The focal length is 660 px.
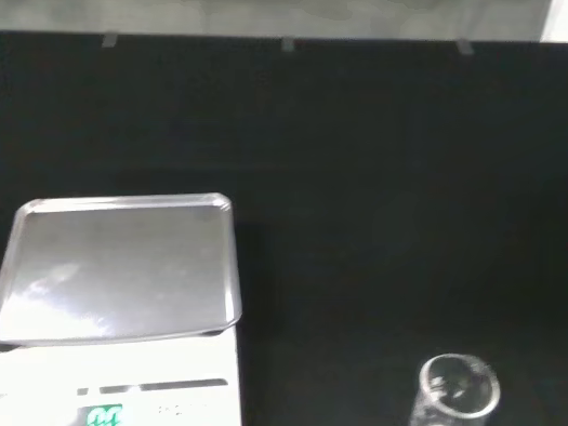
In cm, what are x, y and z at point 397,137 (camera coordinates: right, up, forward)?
(14.0, 9.3, 81.7)

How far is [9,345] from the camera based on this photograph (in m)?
0.49

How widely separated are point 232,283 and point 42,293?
0.14 metres

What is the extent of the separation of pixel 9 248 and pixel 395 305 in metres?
0.34

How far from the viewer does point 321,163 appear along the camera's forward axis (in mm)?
771

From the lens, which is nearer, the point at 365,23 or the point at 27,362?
the point at 27,362

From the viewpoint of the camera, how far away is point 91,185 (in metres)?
0.72

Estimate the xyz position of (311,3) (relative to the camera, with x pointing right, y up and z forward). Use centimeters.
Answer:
(5.3, 41.0, 130.5)

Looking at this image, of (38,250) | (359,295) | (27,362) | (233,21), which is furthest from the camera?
(233,21)

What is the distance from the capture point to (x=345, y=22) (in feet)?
4.36

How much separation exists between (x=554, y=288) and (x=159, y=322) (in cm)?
38.3

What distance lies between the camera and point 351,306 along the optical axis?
2.007 feet

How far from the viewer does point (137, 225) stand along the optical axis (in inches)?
22.69

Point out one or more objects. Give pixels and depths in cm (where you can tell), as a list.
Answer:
- scale (111,332): 49.3 cm
- beaker (452,410)

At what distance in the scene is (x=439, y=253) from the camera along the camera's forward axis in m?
0.67

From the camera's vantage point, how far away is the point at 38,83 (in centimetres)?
86.7

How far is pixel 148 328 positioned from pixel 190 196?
0.15 meters

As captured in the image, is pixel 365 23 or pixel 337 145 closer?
pixel 337 145
